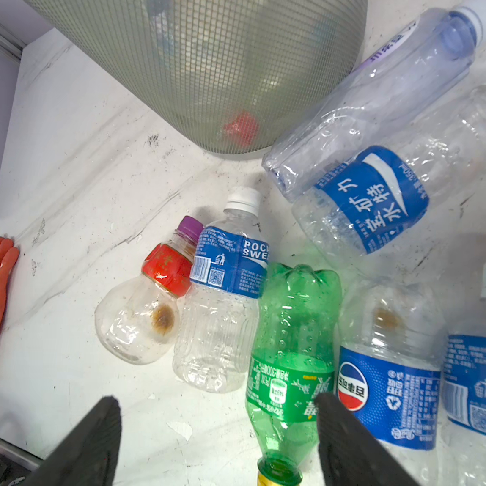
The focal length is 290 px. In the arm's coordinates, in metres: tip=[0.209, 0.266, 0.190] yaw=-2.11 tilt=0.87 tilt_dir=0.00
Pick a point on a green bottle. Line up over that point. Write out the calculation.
Green bottle: at (291, 374)
Going straight down, the gripper lands at: (301, 363)
Error right in the picture ~ -0.007 m
Error up in the picture ~ -0.006 m
Picture right, in the arm's axes = (cos(yaw), sin(yaw)) = (cos(-2.11), sin(-2.11)) = (-0.513, -0.858)
Picture up, in the arm's axes = (-sin(yaw), cos(yaw)) = (0.858, -0.513)
Move = error right * picture right + error up * picture up = -0.007 * (-0.513, -0.858) + (-0.006) * (0.858, -0.513) = (-0.002, 0.009) m
New position = tip + move = (0.209, 0.266) + (-0.002, 0.009) = (0.207, 0.275) m
Length of the move = sqrt((-0.002)**2 + 0.009**2) = 0.009 m
Lined up before the move (within 0.02 m)? 0.009 < 0.02, so yes
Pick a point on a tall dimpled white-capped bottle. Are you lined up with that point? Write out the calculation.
Tall dimpled white-capped bottle: at (229, 272)
Going straight down, the gripper lands at: (301, 363)
Error right in the picture ~ -0.052 m
Error up in the picture ~ 0.062 m
Picture right, in the arm's axes = (cos(yaw), sin(yaw)) = (cos(-2.11), sin(-2.11)) = (-0.513, -0.858)
Picture up, in the arm's axes = (-sin(yaw), cos(yaw)) = (0.858, -0.513)
Move = error right * picture right + error up * picture up = -0.052 * (-0.513, -0.858) + 0.062 * (0.858, -0.513) = (0.080, 0.013) m
New position = tip + move = (0.209, 0.266) + (0.080, 0.013) = (0.289, 0.279) m
Length of the move = sqrt(0.080**2 + 0.013**2) = 0.081 m
Lined up (within 0.02 m)? 0.081 >= 0.02, so no
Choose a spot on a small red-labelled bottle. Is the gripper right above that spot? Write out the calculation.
Small red-labelled bottle: at (135, 312)
Going straight down, the gripper lands at: (301, 363)
Error right in the picture ~ -0.137 m
Error up in the picture ~ 0.034 m
Picture right, in the arm's axes = (cos(yaw), sin(yaw)) = (cos(-2.11), sin(-2.11)) = (-0.513, -0.858)
Picture up, in the arm's axes = (-sin(yaw), cos(yaw)) = (0.858, -0.513)
Move = error right * picture right + error up * picture up = -0.137 * (-0.513, -0.858) + 0.034 * (0.858, -0.513) = (0.099, 0.100) m
New position = tip + move = (0.209, 0.266) + (0.099, 0.100) = (0.308, 0.366) m
Length of the move = sqrt(0.099**2 + 0.100**2) = 0.141 m
Lined up (within 0.02 m)? 0.141 >= 0.02, so no
